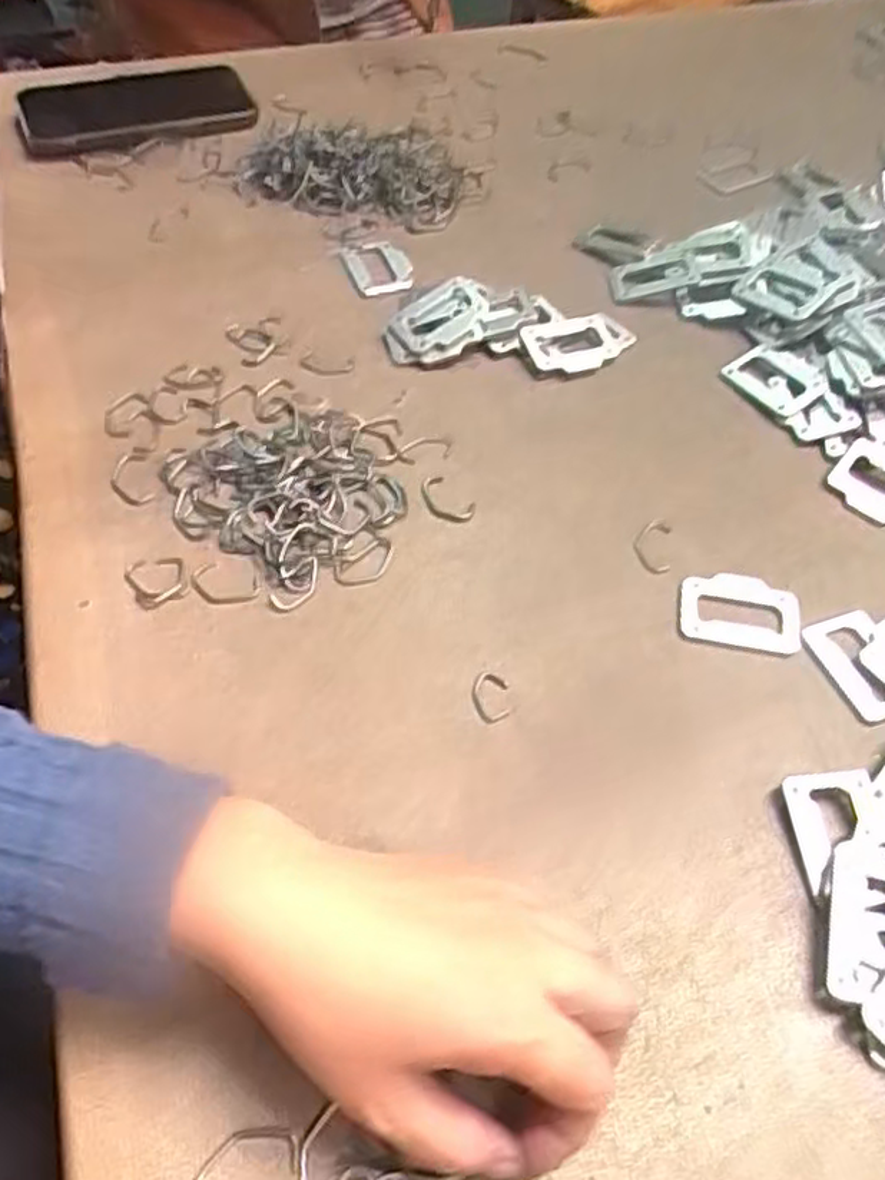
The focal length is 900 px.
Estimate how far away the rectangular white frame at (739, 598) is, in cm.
40.7
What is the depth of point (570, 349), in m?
0.511
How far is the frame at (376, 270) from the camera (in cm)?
55.4
